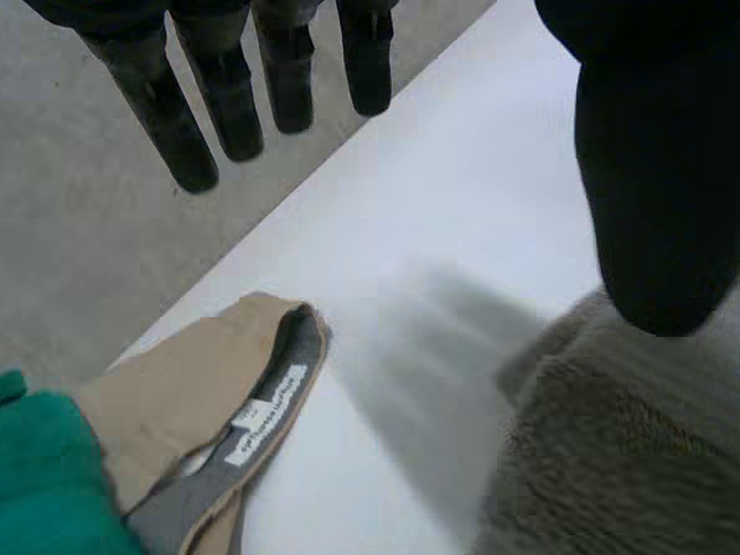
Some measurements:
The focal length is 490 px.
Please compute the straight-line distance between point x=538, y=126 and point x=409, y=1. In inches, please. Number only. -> 15.7
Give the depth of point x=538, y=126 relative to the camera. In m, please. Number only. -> 0.340
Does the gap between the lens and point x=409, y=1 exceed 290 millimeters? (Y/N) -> Y
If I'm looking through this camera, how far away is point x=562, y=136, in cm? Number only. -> 31.1
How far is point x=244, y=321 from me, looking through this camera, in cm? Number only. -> 34.0
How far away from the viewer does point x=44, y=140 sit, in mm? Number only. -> 540
